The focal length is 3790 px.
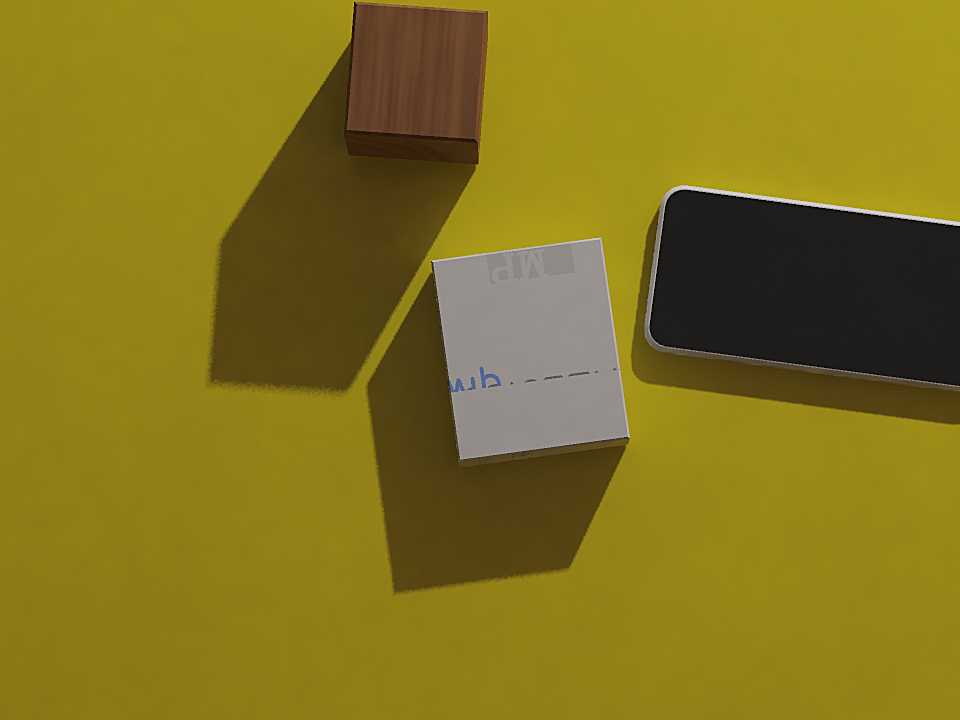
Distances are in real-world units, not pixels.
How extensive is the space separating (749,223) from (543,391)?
0.377 ft

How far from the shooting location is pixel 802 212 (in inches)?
62.47

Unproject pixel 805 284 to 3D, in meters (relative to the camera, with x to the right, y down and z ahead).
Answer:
(0.136, -0.032, 1.583)

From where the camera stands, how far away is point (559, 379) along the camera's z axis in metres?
1.559

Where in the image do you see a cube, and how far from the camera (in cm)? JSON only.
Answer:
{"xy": [416, 82], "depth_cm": 154.6}

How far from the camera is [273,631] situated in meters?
1.576

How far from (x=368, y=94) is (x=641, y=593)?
0.236 m

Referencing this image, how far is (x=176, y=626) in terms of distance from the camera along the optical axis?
1576mm

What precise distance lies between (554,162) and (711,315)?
9.3 centimetres

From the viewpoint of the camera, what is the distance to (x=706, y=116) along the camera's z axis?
1.600 meters

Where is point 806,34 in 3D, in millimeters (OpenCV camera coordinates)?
(138, -138, 1604)

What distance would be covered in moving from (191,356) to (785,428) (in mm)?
250

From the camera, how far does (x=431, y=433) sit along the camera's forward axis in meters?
1.585

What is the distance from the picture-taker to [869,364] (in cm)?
157.9

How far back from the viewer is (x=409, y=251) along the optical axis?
1.594 metres
